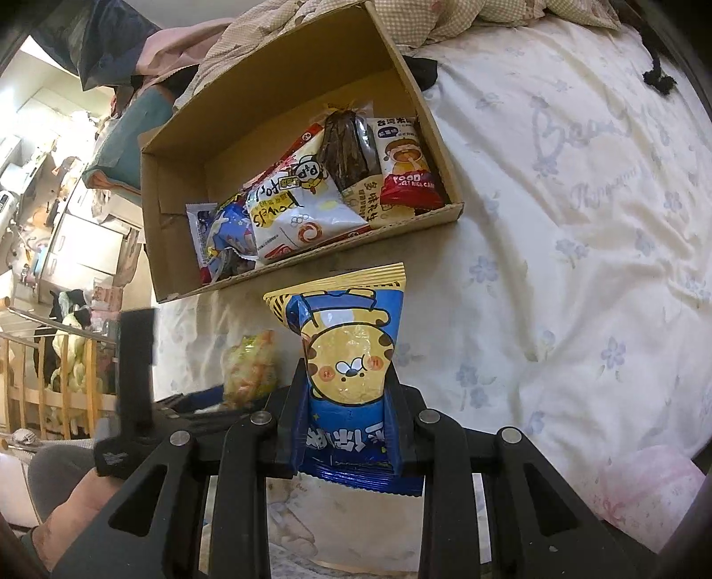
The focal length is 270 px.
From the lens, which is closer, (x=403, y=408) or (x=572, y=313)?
(x=403, y=408)

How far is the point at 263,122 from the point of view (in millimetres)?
262

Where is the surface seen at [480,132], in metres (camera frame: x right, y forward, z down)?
(0.128, 0.202, -0.154)

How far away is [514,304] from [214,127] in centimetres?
33.5

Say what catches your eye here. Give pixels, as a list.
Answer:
- cardboard box (307, 254)

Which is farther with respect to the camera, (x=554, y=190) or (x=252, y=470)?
(x=554, y=190)

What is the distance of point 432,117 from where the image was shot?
0.400 ft

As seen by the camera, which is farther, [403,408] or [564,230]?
[564,230]

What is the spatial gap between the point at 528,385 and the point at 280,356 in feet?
0.692

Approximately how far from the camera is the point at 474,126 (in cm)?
20.7

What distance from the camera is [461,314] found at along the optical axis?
0.186m

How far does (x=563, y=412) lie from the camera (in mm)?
129

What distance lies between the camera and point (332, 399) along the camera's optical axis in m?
0.094

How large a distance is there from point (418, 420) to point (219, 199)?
1.100 ft

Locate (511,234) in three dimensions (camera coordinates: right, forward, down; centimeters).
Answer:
(12.2, 17.1, -4.5)

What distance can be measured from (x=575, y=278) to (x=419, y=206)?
0.127 meters

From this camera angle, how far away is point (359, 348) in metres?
0.103

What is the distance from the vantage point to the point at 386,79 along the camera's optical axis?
0.686 feet
